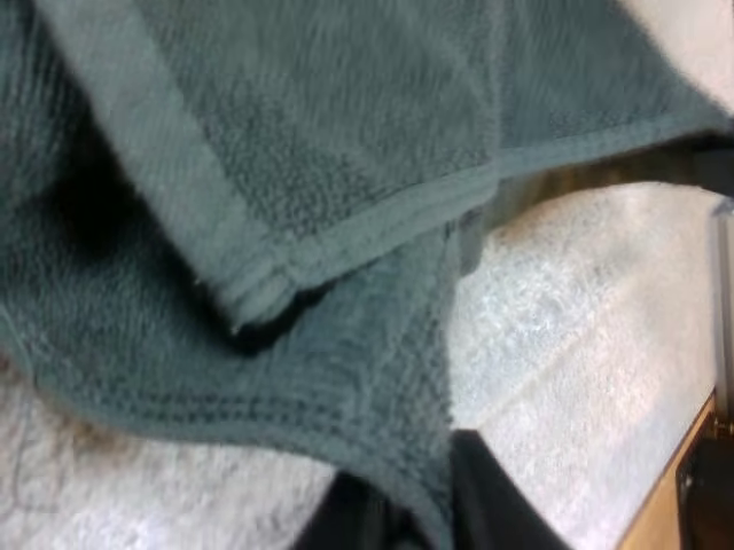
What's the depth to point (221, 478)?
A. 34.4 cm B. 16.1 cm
B. 16.1 cm
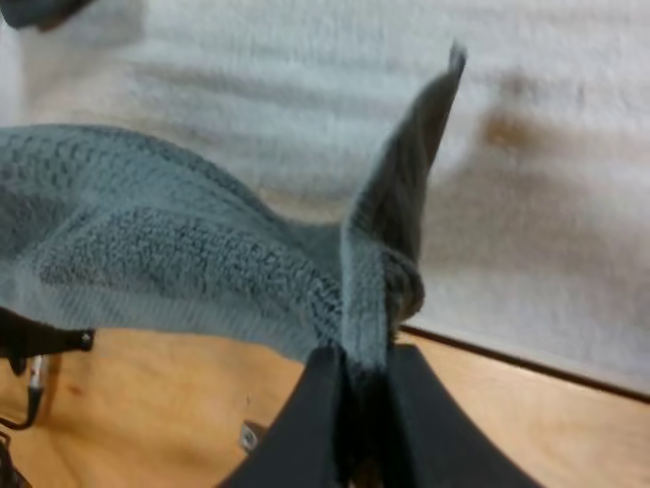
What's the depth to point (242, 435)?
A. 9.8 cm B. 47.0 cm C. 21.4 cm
B. 47.0 cm
